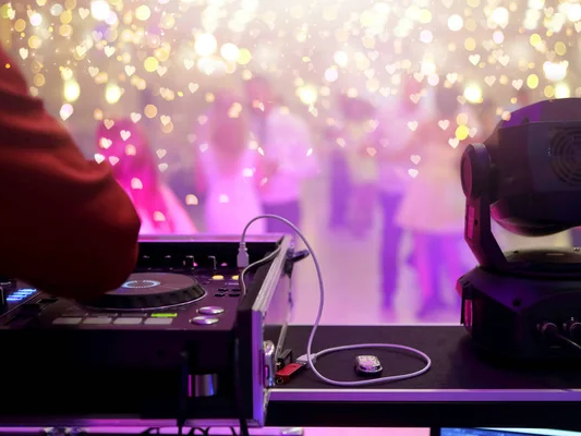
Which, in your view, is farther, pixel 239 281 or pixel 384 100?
pixel 384 100

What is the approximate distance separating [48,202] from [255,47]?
102 cm

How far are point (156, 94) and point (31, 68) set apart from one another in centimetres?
38

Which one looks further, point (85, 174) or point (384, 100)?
point (384, 100)

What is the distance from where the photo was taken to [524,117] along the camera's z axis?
1098mm

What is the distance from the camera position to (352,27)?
1.50 m

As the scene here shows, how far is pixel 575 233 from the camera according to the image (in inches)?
60.9

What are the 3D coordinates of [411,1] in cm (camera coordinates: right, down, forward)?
(33, -59, 150)

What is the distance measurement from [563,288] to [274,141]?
2.76 feet

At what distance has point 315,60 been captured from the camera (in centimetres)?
151

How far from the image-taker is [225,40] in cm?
152

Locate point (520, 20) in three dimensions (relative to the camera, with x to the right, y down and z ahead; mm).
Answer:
(625, -538, 1490)

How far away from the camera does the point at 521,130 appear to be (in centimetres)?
100

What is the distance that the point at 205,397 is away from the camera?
2.43 feet

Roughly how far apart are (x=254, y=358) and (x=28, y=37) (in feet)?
4.29

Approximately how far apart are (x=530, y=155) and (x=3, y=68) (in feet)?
2.74

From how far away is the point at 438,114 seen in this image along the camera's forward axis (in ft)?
4.97

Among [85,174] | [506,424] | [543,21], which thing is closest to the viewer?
[85,174]

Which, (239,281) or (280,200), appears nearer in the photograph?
(239,281)

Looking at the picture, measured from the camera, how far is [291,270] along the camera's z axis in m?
1.30

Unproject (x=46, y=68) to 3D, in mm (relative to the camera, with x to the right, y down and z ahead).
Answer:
(-698, -429, 1580)

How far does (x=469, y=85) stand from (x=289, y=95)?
0.49 m

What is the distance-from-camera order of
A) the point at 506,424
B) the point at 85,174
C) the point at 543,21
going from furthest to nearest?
the point at 543,21 > the point at 506,424 > the point at 85,174
